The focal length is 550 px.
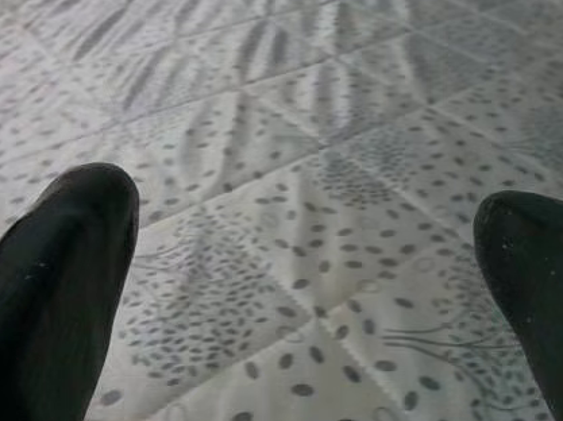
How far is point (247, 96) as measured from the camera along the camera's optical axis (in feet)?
1.35

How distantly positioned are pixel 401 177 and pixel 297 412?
0.553ft

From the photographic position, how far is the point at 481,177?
1.141ft

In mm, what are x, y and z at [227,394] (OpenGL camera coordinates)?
(-23, -77, -236)

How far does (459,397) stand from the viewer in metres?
0.24

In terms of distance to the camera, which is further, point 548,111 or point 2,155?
point 548,111

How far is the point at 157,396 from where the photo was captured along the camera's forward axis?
23.5 cm

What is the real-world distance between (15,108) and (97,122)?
0.07 metres

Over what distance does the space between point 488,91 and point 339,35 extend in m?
0.14

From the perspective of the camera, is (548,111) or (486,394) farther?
(548,111)

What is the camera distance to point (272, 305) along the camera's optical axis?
269mm

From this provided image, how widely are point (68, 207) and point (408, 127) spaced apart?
1.101 feet

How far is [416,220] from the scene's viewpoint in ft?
1.04

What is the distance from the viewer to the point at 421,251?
298 mm

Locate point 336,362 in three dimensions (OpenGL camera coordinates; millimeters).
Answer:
(24, -67, -248)

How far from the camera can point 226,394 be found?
23.6cm

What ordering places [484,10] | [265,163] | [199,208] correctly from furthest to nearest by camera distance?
1. [484,10]
2. [265,163]
3. [199,208]

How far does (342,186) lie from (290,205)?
3.6 centimetres

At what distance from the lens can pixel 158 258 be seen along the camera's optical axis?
28.9cm

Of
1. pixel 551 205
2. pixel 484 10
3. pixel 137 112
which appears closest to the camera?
pixel 551 205

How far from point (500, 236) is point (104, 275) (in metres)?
0.07

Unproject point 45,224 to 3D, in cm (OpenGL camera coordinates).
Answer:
(-3.2, -0.2, -7.4)

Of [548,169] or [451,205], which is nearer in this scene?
[451,205]
